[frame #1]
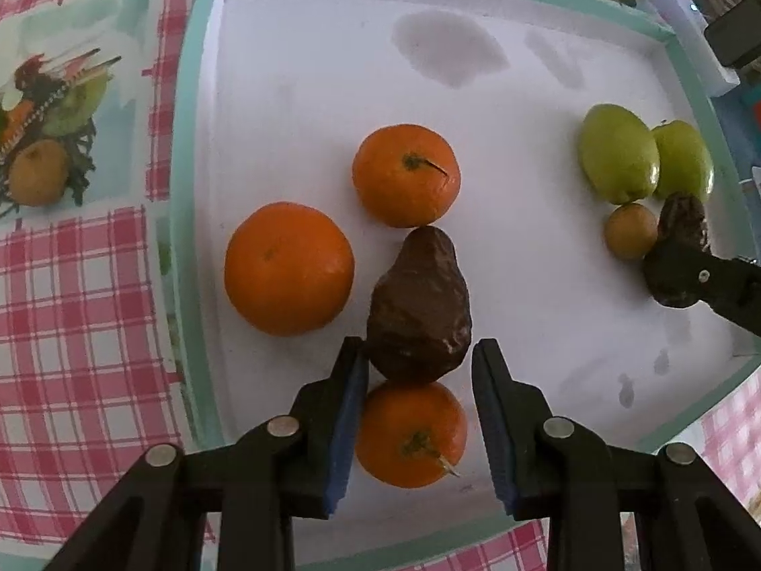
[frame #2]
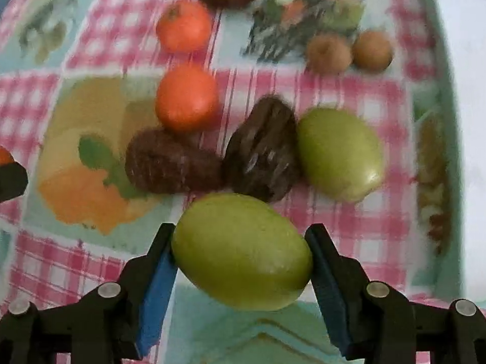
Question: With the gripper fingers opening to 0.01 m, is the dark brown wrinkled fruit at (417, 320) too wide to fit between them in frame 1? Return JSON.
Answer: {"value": true}

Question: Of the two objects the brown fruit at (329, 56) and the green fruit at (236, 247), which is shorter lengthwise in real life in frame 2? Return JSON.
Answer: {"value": "brown fruit"}

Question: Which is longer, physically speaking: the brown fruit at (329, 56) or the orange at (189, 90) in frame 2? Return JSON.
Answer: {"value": "orange"}

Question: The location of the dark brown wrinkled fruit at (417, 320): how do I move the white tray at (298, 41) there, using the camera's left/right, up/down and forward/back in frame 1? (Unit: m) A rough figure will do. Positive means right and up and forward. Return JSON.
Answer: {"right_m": 0.05, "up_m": -0.11, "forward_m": -0.06}

